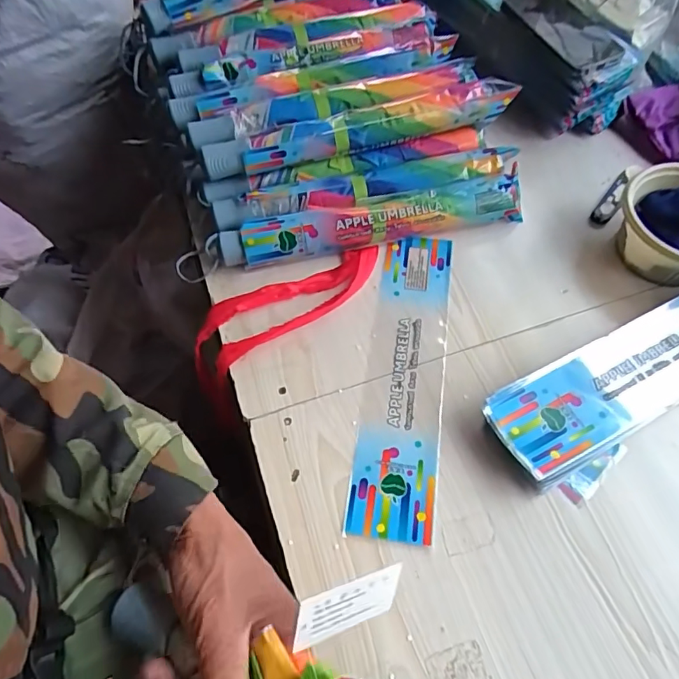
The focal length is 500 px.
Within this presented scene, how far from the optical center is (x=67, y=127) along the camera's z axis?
0.784 meters

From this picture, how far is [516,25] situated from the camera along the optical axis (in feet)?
2.226

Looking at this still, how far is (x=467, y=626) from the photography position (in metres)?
0.392

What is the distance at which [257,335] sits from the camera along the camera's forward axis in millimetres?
516

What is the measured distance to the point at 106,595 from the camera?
36.1 cm

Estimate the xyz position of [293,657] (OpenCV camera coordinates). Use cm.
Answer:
(-2.7, 18.6, 29.2)

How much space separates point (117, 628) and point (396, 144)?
0.543 m

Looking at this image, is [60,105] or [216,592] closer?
[216,592]

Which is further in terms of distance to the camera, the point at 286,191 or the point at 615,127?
the point at 615,127

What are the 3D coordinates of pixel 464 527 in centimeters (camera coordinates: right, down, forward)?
(10.7, 16.2, 42.8)

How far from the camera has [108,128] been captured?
80.6 cm

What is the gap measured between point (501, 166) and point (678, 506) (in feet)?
1.301

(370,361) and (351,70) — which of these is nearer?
(370,361)

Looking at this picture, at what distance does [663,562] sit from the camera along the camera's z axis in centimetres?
41.7

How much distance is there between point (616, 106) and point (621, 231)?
0.666ft

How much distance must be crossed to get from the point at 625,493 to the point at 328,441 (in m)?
0.268

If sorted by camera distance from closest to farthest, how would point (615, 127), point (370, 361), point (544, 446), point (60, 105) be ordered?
1. point (544, 446)
2. point (370, 361)
3. point (615, 127)
4. point (60, 105)

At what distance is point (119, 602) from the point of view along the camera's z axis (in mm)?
353

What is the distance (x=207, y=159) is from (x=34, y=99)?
0.393m

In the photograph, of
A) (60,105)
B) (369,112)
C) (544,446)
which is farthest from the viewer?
(60,105)

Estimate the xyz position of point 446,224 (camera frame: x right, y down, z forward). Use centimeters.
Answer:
(12.4, -13.3, 57.5)

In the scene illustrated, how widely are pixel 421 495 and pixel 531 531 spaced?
0.318 ft

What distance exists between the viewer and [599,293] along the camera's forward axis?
54.4 centimetres
